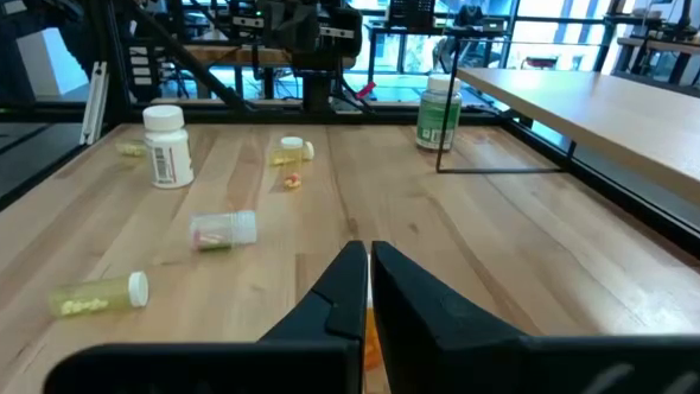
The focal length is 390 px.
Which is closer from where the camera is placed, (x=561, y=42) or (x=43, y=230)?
(x=43, y=230)

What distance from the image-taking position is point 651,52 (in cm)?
331.2

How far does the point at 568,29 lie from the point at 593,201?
175.71 inches

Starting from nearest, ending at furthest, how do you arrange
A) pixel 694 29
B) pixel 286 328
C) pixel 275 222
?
pixel 286 328
pixel 275 222
pixel 694 29

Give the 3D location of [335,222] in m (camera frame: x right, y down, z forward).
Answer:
(-0.017, 0.028, 0.425)

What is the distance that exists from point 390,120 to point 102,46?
0.53 m

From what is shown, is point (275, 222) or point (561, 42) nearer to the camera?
point (275, 222)

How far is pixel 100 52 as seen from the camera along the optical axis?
647mm

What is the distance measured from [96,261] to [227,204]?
14.6 cm

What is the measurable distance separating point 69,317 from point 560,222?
19.33 inches

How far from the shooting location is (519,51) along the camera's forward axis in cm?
435.8

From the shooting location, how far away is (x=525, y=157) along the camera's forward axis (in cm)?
63.5

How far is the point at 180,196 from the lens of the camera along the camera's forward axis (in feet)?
1.50

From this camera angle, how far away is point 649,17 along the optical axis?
10.839 feet

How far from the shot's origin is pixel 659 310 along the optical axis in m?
0.33

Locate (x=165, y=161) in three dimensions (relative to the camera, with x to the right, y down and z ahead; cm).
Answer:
(-22.4, -4.3, 45.8)

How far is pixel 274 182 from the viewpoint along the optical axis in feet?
1.67

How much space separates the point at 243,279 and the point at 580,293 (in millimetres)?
296

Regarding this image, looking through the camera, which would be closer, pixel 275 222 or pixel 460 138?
pixel 275 222

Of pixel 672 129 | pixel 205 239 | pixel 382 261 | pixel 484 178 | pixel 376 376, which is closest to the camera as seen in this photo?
pixel 382 261

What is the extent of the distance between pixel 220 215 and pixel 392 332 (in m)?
0.32

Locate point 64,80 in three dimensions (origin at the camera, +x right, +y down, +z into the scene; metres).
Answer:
(-2.562, -1.048, 3.322)

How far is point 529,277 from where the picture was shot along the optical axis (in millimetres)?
358
